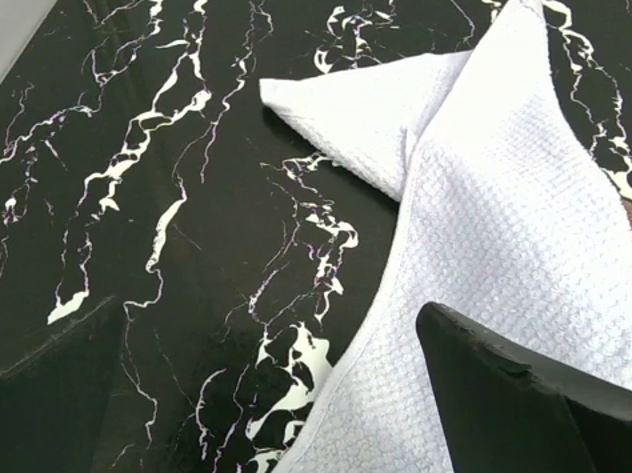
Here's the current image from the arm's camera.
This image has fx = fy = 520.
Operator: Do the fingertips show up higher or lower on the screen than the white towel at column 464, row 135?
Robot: The fingertips are lower in the photo.
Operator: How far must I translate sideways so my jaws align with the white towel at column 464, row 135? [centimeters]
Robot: 10.3 cm right or so.
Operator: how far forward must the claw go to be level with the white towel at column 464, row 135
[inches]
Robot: 6.0 in or so.
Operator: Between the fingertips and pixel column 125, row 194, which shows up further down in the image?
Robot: The fingertips are further down in the image.
